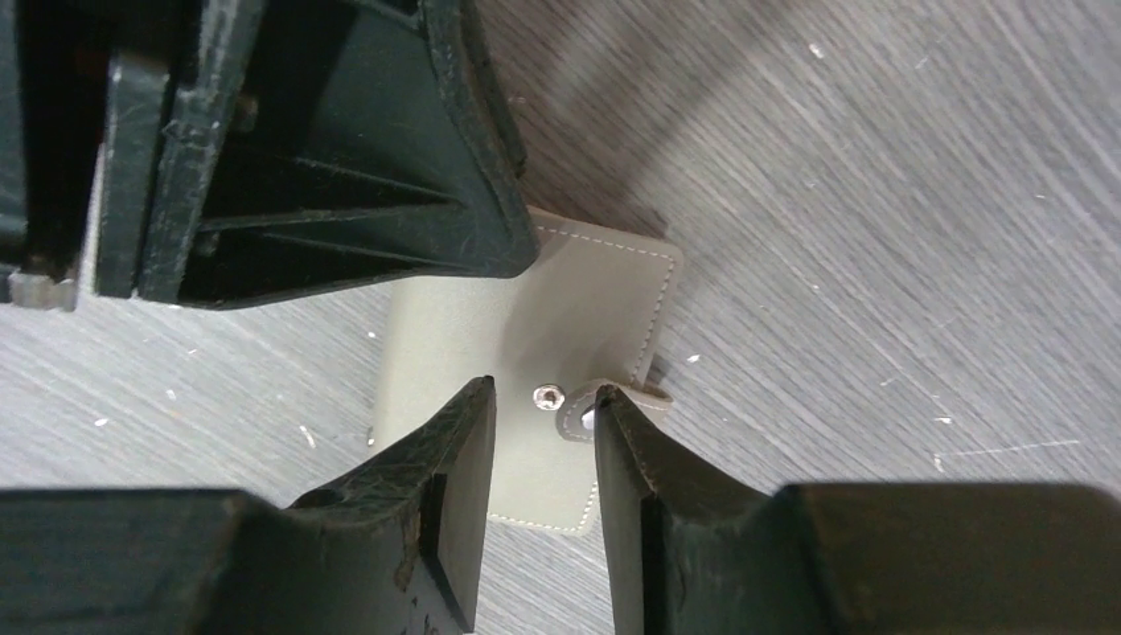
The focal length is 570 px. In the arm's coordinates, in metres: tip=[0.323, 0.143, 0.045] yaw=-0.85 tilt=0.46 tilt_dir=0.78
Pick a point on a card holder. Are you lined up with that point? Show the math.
Card holder: pixel (554, 330)
Where the gripper would land: (544, 365)
Gap right in the image ≈ 0.003 m
Gap up in the image ≈ 0.011 m
Image right, in the arm's axes = (cos(yaw), sin(yaw)) = (cos(-0.85), sin(-0.85)) = (0.660, -0.751)
Image up, in the arm's axes = (-sin(yaw), cos(yaw)) = (0.751, 0.660)
Move = gap right * image right + gap up * image up = 0.003 * (0.660, -0.751) + 0.011 * (0.751, 0.660) = (0.010, 0.005) m
New position = tip + move = (0.323, 0.143) + (0.010, 0.005) = (0.333, 0.148) m
Length of the move = sqrt(0.010^2 + 0.005^2) = 0.011 m
Lined up (within 0.02 m)? 0.011 < 0.02, so yes
